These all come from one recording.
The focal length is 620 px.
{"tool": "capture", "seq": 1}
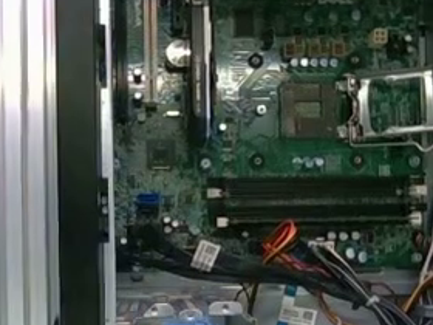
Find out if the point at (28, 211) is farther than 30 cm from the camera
yes
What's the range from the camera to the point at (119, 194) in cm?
44.7 cm
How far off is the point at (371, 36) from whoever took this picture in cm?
48.0 cm
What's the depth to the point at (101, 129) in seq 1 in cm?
30.0 cm
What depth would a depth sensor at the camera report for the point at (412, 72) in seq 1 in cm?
46.2 cm
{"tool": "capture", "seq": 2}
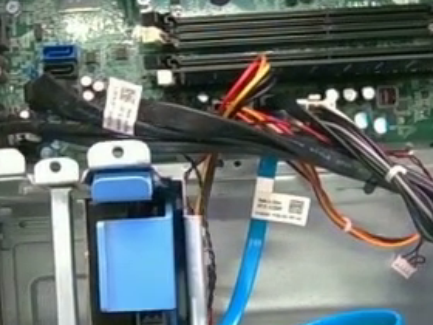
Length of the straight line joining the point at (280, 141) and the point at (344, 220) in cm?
8.0 cm
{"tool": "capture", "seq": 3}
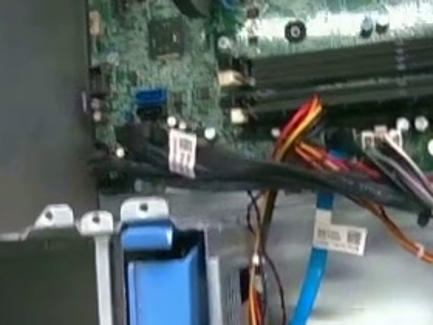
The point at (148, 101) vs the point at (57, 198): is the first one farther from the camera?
yes
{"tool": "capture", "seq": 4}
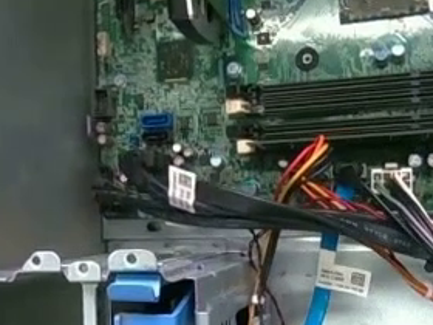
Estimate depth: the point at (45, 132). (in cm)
29.5 cm
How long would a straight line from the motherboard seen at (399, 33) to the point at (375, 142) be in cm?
5.7 cm
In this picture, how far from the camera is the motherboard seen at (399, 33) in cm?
32.2 cm
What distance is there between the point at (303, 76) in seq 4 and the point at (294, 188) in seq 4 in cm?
8.6 cm
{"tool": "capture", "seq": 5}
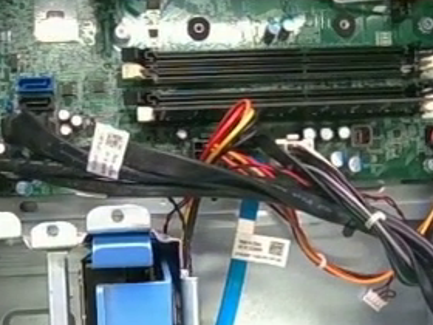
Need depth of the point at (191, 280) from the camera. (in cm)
17.9 cm
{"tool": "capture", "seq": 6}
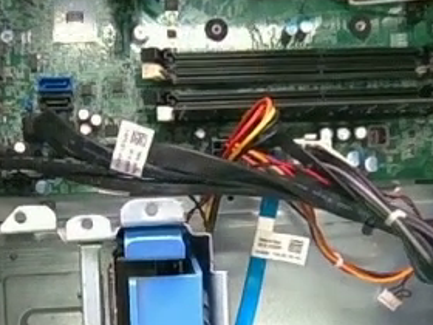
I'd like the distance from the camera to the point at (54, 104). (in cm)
30.4 cm
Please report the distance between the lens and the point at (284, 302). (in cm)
33.1 cm
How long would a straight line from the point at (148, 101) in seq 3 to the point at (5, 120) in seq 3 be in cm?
10.8 cm
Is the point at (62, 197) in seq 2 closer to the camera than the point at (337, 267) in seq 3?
yes
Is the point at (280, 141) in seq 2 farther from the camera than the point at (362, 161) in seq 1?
no
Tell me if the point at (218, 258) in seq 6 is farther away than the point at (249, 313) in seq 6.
yes
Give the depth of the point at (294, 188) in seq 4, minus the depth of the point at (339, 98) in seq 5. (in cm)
-5.0 cm
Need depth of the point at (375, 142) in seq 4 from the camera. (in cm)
30.9 cm
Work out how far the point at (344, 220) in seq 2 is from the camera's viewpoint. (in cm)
31.1 cm
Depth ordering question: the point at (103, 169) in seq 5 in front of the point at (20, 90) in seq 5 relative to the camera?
yes
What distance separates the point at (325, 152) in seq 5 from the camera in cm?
32.1 cm
